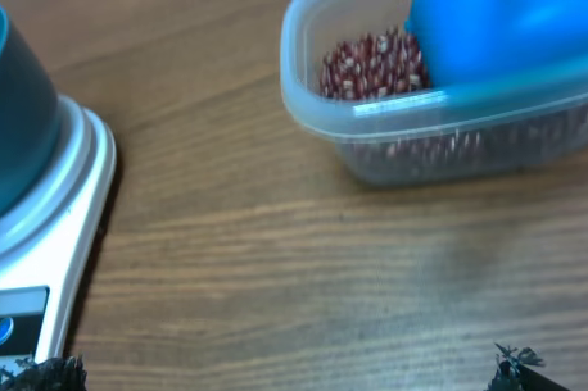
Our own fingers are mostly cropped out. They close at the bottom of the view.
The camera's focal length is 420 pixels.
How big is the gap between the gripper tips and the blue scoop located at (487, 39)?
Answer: 13.5 cm.
